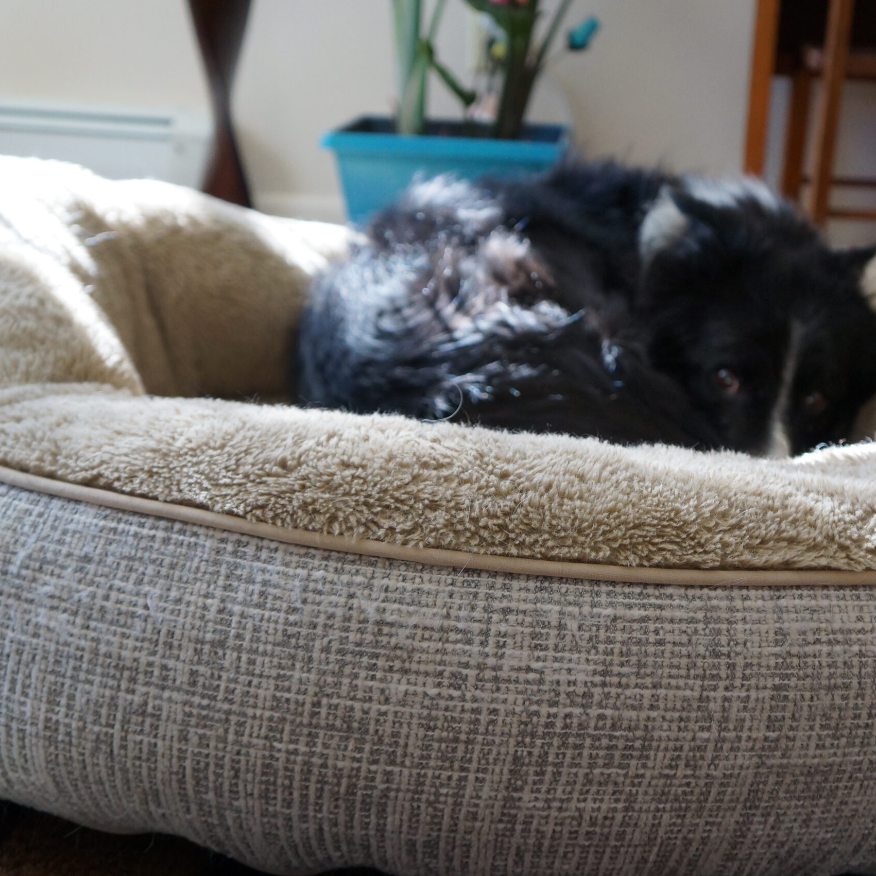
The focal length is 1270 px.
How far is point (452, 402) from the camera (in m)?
0.979
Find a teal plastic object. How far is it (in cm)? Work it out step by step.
Position in the image: (429, 158)
Endpoints: (339, 167), (566, 146)
Size in pixels = sqrt((566 - 339)^2 + (167 - 146)^2) = 228 px
Real size ≈ 29.0 cm
Distance from the camera = focal length * real size / size in pixels = 1270 * 29.0 / 228 = 161.5 cm
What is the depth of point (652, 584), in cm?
72.9
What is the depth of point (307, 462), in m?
0.750
